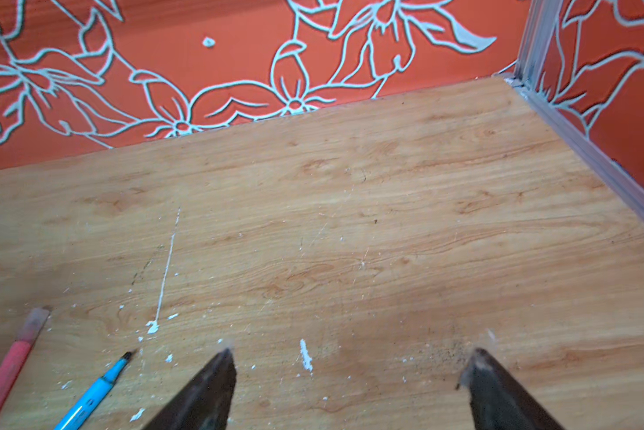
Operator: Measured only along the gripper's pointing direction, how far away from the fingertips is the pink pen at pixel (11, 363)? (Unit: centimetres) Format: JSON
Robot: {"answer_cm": 13.9}
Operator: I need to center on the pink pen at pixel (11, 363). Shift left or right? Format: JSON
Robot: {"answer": "left"}
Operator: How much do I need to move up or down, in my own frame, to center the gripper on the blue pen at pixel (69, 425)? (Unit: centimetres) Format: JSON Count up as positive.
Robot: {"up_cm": -19.5}
